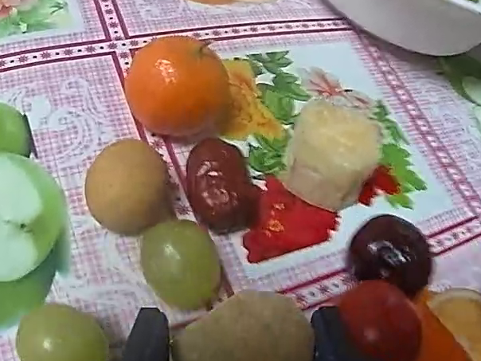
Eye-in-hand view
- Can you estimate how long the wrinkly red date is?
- 0.032 meters
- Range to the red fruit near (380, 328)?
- 0.124 meters
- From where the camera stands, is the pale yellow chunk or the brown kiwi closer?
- the brown kiwi
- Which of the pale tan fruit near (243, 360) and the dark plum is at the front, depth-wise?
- the pale tan fruit
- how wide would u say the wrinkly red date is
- 0.022 meters
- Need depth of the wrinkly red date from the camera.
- 0.154 meters
